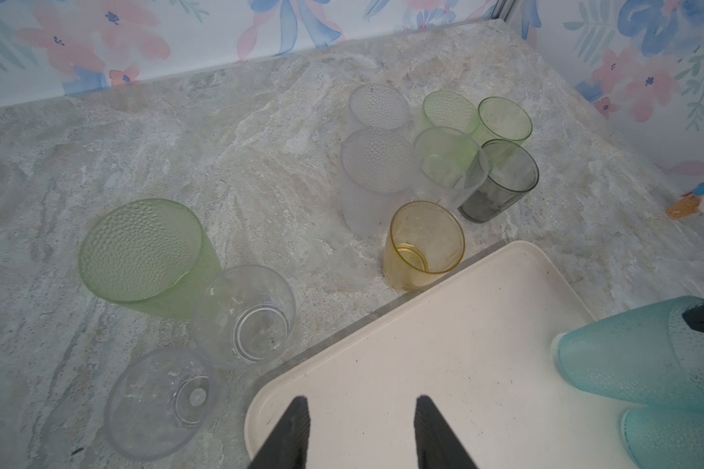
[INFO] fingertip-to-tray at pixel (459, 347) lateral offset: Right: 10.6 cm
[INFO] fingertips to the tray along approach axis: 16.1 cm
